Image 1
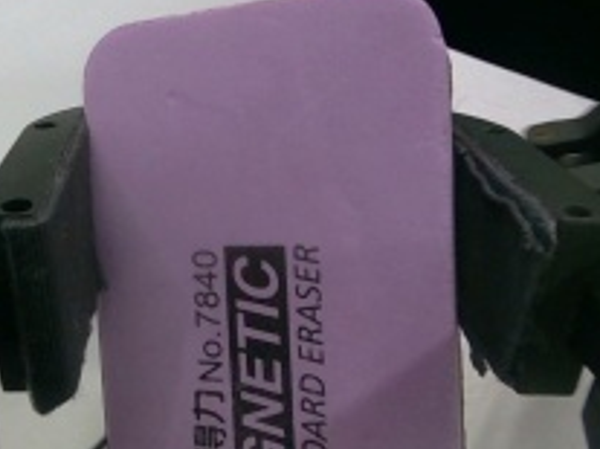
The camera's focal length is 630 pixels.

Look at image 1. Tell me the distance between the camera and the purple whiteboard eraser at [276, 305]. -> The purple whiteboard eraser at [276, 305] is at a depth of 0.097 m.
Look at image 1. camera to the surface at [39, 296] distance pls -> The estimated depth of the surface at [39, 296] from the camera is 0.078 m.
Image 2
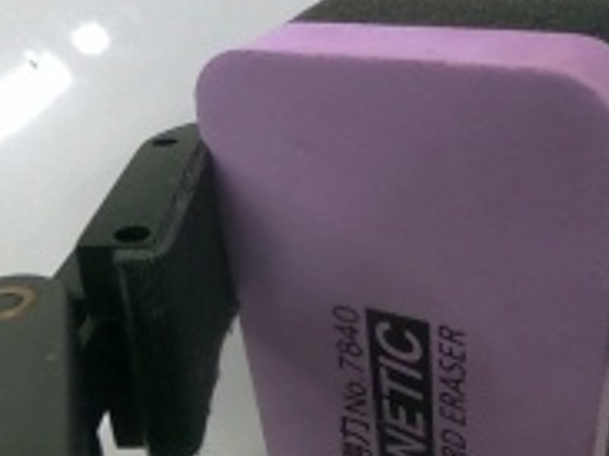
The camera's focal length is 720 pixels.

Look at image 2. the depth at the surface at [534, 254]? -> Relative to the camera, the surface at [534, 254] sits at a depth of 0.075 m.
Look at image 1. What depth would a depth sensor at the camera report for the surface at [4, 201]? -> From the lens, the surface at [4, 201] is about 0.078 m away.
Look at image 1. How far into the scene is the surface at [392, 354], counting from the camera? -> Measured from the camera, the surface at [392, 354] is 0.094 m away.
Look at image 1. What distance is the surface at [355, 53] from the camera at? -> The surface at [355, 53] appears at a camera distance of 0.091 m.
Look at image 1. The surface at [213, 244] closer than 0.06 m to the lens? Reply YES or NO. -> NO
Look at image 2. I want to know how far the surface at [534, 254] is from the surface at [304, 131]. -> The actual distance between the surface at [534, 254] and the surface at [304, 131] is close to 0.029 m.
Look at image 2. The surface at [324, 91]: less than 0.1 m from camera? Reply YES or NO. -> YES
